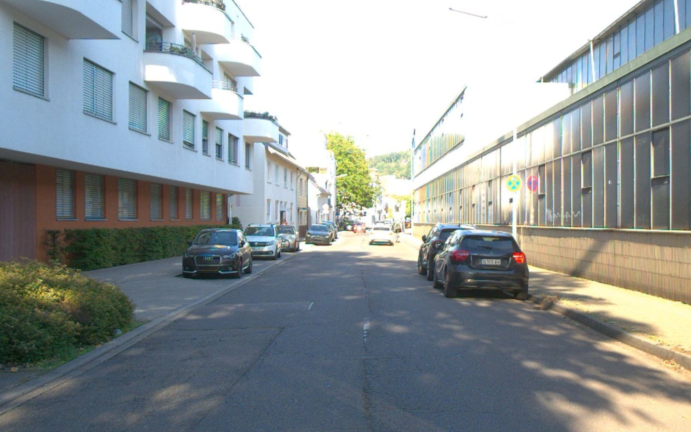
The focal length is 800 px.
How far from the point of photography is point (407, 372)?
833cm

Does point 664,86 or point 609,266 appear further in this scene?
point 609,266

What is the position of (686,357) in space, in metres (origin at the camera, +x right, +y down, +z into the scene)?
(3.94, 1.56, 9.11)

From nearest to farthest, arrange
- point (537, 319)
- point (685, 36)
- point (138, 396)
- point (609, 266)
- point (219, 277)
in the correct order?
1. point (138, 396)
2. point (537, 319)
3. point (685, 36)
4. point (609, 266)
5. point (219, 277)

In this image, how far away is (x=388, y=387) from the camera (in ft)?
24.7

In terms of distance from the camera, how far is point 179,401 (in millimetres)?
7213

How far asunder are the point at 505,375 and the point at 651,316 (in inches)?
208

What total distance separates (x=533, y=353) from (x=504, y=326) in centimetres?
260

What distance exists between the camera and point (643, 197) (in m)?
16.3

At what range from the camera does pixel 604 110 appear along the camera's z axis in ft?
61.8

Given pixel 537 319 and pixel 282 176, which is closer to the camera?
pixel 537 319

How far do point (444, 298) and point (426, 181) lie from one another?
5130cm

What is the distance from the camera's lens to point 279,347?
33.2ft

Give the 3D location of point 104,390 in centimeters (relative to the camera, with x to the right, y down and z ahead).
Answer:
(-235, 162, 789)

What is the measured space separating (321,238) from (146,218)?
24200 millimetres

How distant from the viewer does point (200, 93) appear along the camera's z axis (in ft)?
104

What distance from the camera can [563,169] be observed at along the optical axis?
22.8 metres

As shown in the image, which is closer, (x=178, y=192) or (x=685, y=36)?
(x=685, y=36)

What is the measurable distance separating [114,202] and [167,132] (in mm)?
3702

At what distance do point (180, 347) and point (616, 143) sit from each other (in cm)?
1138

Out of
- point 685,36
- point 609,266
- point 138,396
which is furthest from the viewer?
point 609,266

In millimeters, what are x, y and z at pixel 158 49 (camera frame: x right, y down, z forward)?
(-7643, -6478, 33124)

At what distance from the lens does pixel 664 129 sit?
15182 mm
